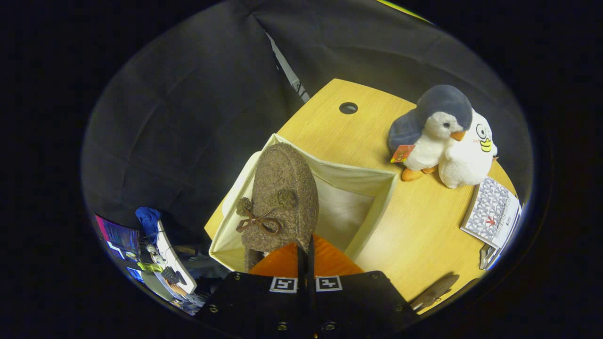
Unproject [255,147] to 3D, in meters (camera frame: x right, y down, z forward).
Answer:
(-0.297, -0.186, 0.847)

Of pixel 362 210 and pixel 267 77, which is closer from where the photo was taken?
pixel 362 210

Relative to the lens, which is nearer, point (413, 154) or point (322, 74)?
point (413, 154)

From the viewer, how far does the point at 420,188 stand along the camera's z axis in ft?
0.919

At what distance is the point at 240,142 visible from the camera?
0.756 m

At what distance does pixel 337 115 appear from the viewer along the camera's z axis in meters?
0.431

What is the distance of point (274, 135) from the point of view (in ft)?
0.772

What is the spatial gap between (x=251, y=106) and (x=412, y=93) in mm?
693

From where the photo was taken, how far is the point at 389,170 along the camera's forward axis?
323 millimetres

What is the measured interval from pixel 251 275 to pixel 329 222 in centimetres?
27.3

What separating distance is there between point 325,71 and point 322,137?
1.378 feet

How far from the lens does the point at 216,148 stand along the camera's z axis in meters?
0.679

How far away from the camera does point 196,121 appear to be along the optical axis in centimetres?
50.7

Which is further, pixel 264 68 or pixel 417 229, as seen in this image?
pixel 264 68

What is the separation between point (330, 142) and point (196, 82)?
0.601 metres

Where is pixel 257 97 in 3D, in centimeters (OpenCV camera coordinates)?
(-24.1, -43.7, 63.8)

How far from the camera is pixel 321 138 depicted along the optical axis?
41.8 cm
